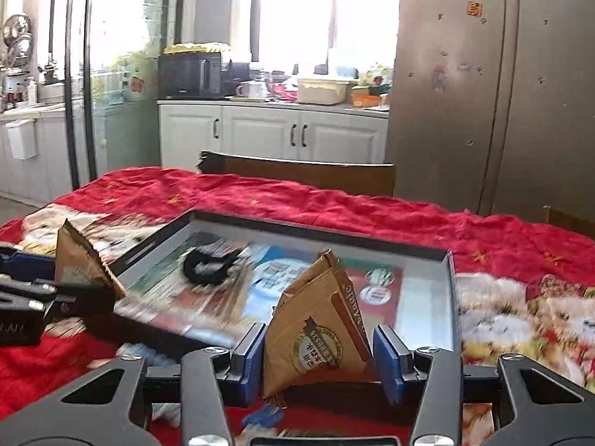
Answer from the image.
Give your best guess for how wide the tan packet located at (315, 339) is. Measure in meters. 0.031 meters
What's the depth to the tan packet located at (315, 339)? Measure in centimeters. 11.9 centimeters
